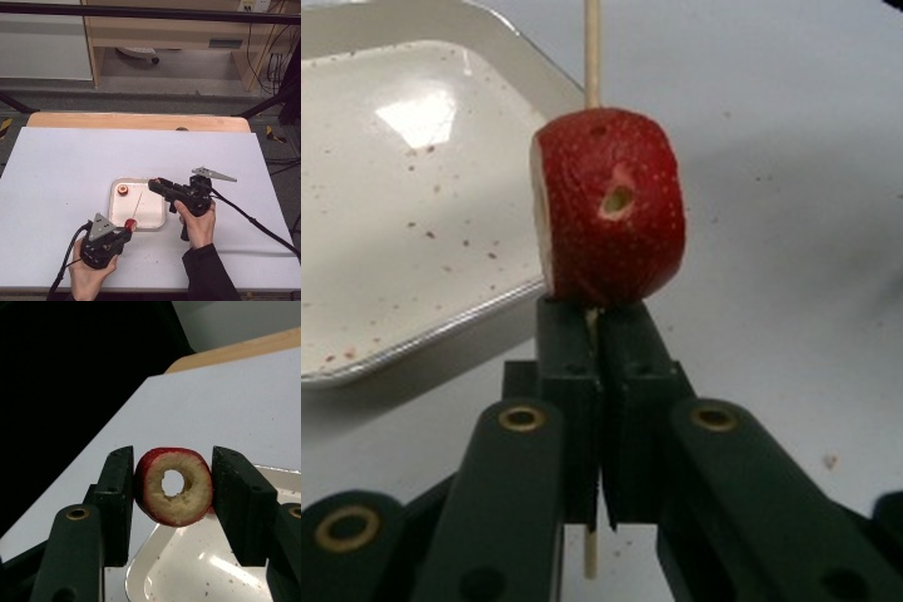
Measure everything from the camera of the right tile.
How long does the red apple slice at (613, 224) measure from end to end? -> Around 29 millimeters, longest side.
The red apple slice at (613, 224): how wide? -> It's about 19 millimeters across.
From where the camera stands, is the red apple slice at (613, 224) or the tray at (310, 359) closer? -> Pretty sure it's the red apple slice.
